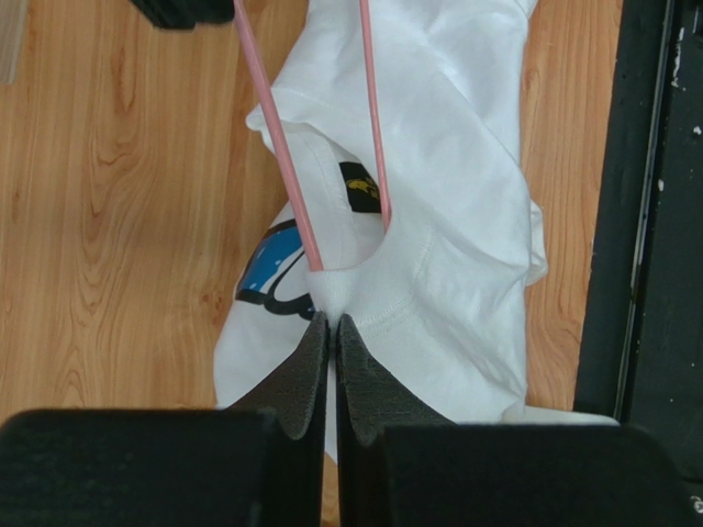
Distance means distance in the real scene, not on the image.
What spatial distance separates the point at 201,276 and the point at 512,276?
22.5cm

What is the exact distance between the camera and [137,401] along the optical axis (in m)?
0.37

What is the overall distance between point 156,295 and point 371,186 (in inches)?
7.91

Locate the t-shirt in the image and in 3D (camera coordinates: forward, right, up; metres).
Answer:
(455, 165), at (0.277, 0.060, 0.057)

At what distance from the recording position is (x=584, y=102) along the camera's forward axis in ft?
1.13

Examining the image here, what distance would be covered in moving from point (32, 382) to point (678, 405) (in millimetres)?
492

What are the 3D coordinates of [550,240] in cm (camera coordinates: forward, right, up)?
(34.6, 14.3, 1.6)

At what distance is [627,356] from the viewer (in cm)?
34.7

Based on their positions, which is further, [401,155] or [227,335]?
[227,335]

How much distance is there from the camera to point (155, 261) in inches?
14.27

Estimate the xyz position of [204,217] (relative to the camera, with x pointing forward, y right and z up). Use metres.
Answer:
(0.359, -0.113, 0.035)

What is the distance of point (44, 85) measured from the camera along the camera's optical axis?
14.33 inches

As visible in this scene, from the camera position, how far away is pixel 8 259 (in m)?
0.37

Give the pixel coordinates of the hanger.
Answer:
[274, 120]

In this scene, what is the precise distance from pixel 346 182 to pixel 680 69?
0.26m

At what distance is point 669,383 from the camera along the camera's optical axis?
1.123 feet

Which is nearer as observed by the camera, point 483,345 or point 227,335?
point 483,345

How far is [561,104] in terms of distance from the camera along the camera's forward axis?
1.129ft

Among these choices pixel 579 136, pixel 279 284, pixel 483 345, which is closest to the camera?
pixel 483 345
